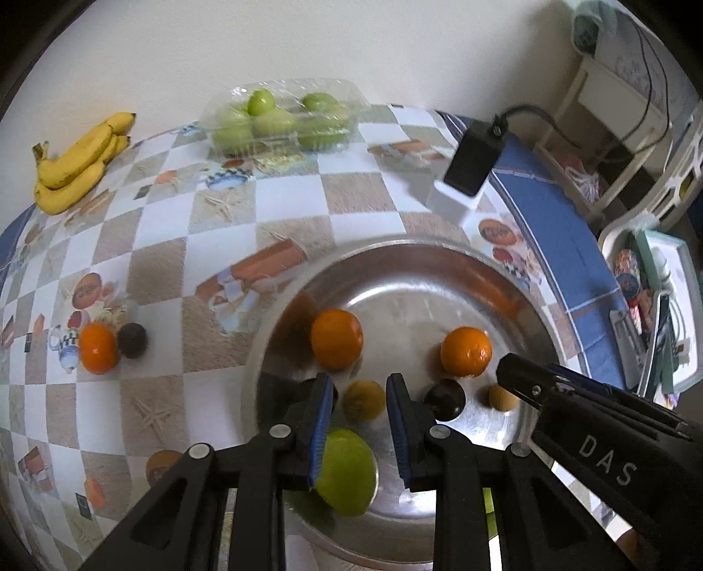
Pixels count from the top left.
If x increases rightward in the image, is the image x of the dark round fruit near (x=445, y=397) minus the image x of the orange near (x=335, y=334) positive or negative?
Positive
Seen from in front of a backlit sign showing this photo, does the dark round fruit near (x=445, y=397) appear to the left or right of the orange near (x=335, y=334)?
Right
